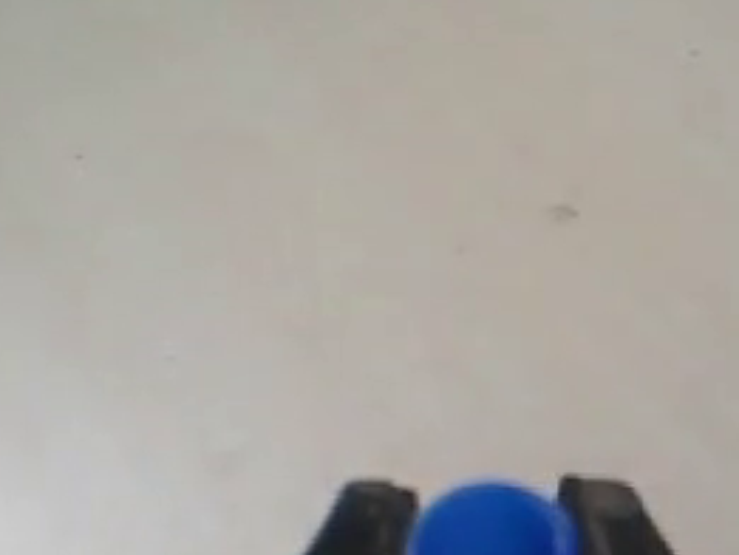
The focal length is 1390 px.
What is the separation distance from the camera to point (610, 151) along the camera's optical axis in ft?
1.369

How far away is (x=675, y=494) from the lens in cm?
32.3

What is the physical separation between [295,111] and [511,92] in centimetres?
6.8

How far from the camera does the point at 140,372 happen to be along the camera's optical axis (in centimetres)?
35.3

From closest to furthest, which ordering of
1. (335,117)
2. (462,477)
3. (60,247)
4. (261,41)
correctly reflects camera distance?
(462,477) < (60,247) < (335,117) < (261,41)

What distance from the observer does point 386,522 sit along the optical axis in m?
0.107

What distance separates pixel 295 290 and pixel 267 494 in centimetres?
6.7

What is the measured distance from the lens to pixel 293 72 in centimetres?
44.8

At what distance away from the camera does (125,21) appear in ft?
1.536

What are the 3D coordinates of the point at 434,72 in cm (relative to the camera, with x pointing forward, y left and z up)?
(44.8, -2.1, 6.6)

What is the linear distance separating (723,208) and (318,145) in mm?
122

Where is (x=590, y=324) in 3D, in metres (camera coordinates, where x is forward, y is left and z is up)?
(0.363, -0.058, -0.012)

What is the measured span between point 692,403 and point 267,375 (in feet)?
0.347

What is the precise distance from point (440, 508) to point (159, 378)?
254 millimetres

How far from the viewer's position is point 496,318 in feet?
1.199

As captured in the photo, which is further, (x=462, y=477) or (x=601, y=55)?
(x=601, y=55)

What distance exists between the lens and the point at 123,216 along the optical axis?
1.301 ft

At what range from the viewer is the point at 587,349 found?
357mm

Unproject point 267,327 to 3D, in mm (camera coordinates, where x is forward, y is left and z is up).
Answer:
(364, 26, -13)

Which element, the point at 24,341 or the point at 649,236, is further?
the point at 649,236

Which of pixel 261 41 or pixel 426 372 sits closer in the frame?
pixel 426 372

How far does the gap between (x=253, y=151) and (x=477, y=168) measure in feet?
0.218

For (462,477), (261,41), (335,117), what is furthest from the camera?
(261,41)
